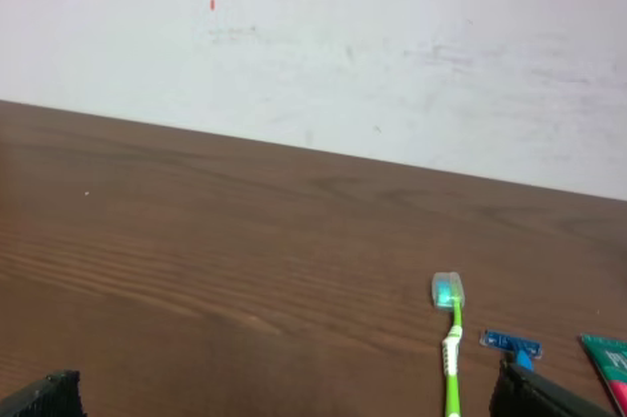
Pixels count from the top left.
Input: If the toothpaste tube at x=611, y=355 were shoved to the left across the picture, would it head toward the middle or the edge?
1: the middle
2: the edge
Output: 1
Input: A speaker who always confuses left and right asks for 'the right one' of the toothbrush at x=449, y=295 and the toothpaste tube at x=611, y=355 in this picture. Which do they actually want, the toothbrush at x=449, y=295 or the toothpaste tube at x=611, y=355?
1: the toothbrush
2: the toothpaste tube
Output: 1
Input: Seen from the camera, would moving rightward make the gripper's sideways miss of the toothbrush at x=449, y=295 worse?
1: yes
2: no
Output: 2
